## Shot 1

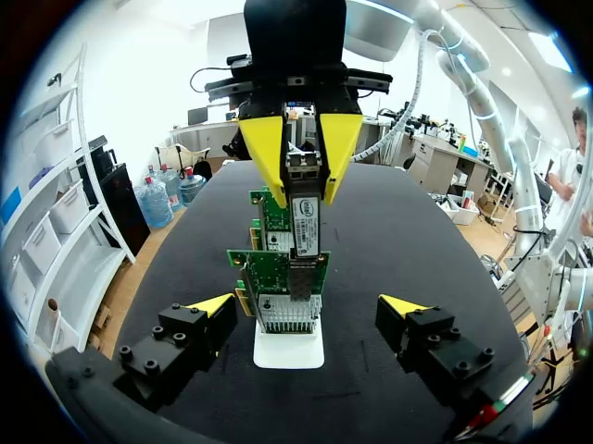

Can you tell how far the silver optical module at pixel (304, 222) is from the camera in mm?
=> 106 millimeters
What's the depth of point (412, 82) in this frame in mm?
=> 2048 millimeters
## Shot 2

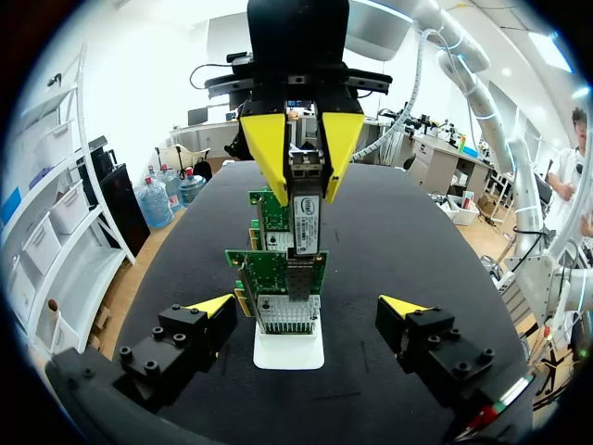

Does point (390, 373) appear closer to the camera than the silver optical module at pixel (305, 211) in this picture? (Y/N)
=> N
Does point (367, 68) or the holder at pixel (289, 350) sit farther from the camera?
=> point (367, 68)
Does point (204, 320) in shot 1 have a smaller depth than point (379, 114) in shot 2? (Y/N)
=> Y
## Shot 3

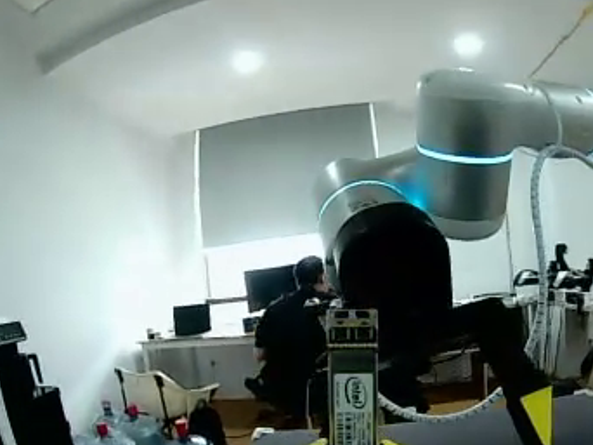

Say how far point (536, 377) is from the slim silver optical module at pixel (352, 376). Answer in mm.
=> 129 millimeters
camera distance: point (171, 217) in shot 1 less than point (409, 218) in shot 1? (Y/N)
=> N
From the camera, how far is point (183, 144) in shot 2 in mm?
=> 2380 millimeters
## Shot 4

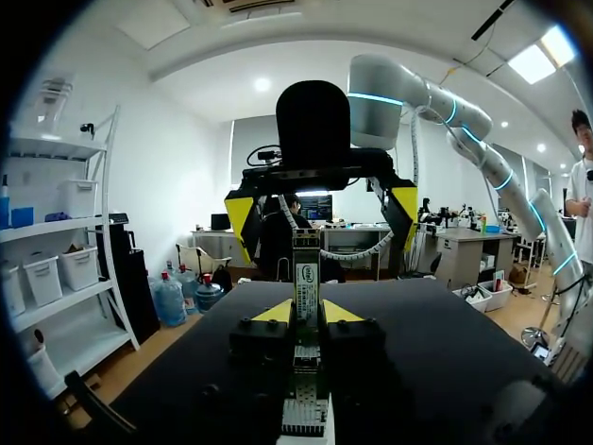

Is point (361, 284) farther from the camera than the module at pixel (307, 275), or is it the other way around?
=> point (361, 284)
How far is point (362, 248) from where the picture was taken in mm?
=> 2777 millimeters
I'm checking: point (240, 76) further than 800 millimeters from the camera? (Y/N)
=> Y
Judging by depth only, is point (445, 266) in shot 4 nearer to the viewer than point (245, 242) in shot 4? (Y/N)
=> N
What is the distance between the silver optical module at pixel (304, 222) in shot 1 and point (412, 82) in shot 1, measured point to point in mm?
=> 3374 millimeters
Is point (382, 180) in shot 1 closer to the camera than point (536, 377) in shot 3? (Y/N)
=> N
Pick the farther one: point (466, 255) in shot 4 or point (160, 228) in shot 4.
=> point (160, 228) in shot 4
